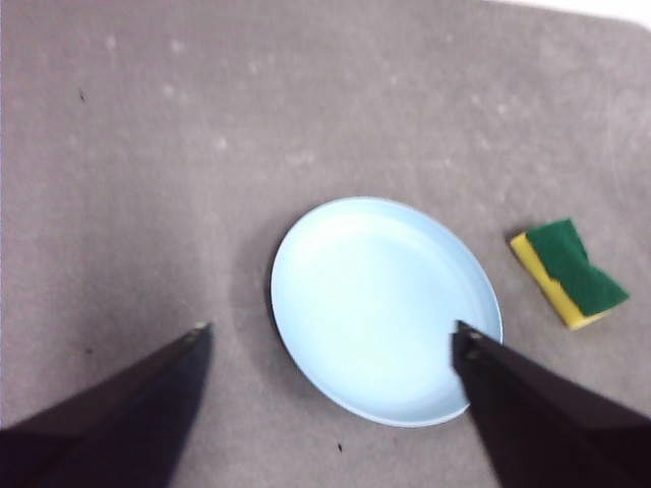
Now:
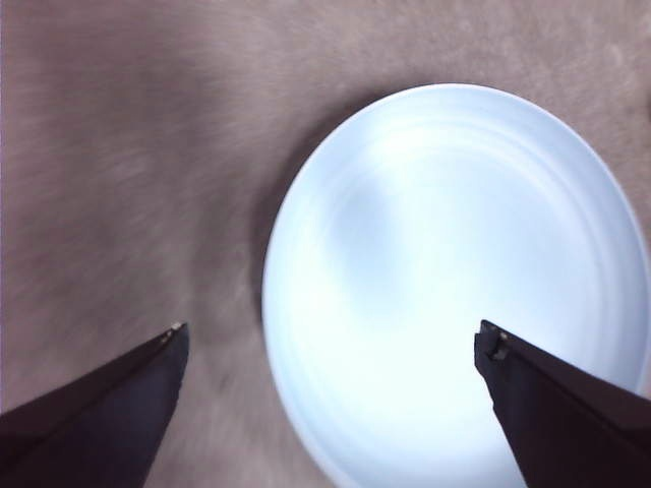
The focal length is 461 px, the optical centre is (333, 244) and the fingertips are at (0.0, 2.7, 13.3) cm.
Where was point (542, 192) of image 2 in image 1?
[435, 265]
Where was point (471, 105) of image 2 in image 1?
[384, 211]
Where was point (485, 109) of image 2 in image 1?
[396, 215]
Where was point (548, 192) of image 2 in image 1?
[438, 265]
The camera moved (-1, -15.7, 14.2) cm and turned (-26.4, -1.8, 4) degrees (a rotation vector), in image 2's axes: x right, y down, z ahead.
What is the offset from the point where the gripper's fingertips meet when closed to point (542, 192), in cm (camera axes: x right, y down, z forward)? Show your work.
Same point in image 1: (435, 265)
Lens distortion: small
With the camera's turn undone = (435, 265) rotated by (26.4, 1.8, -4) degrees = (454, 31)
Shift in y = 31 - 192 = -161 px
Pixels from centre = 31 - 244 = -213 px
Depth = (focal length · move down - pixels from centre · move ahead) / shift = (461 · (-15.7) - (-213) · 14.2) / (-161) = (-7237.7 - (-3024.6)) / (-161) = -4213.1 / (-161) = 26.2 cm
Right of the camera = (x - centre x) · depth / focal length = (542 - 333) · 26.2 / 461 = 11.9 cm
Down from the camera = (y - centre y) · depth / focal length = (192 - 244) · 26.2 / 461 = -3.0 cm
Offset = (right, down, depth) - fingertips = (11.9, -3.0, 26.2) - (0.0, 2.7, 13.3) = (11.9, -5.7, 12.9) cm
Between the fingers? no
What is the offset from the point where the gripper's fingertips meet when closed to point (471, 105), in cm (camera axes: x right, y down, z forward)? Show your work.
Same point in image 1: (384, 211)
Lens distortion: small
With the camera's turn undone = (384, 211) rotated by (26.4, 1.8, -4) degrees = (397, -33)
Shift in y = -33 - 105 = -138 px
Pixels from centre = -33 - 244 = -277 px
Depth = (focal length · move down - pixels from centre · move ahead) / shift = (461 · (-15.7) - (-277) · 14.2) / (-138) = (-7237.7 - (-3933.4)) / (-138) = -3304.3 / (-138) = 23.9 cm
Right of the camera = (x - centre x) · depth / focal length = (471 - 333) · 23.9 / 461 = 7.2 cm
Down from the camera = (y - centre y) · depth / focal length = (105 - 244) · 23.9 / 461 = -7.2 cm
Offset = (right, down, depth) - fingertips = (7.2, -7.2, 23.9) - (0.0, 2.7, 13.3) = (7.2, -9.9, 10.6) cm
Between the fingers? no
